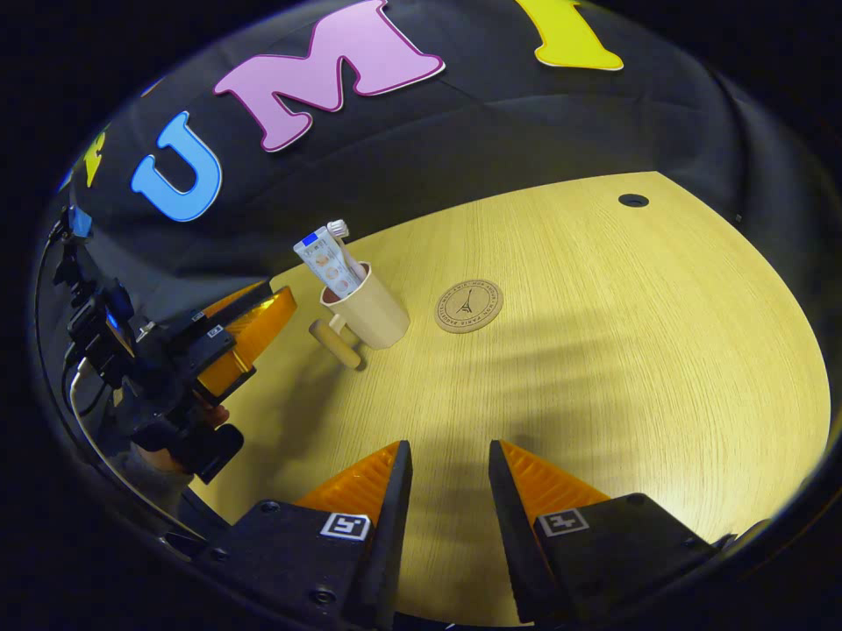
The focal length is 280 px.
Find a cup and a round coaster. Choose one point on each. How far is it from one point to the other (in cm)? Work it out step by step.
Cup: at (372, 311), depth ≈ 34.6 cm
Round coaster: at (468, 307), depth ≈ 36.1 cm
Offset across the image ≈ 12.3 cm
Depth offset = 36.1 − 34.6 = 1.5 cm
Total distance = √(offset across the image² + depth offset²) = √(12.3² + 1.5²) = 12.4 cm
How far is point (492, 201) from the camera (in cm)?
52.6
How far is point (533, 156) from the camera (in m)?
0.435
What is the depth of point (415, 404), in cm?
29.6
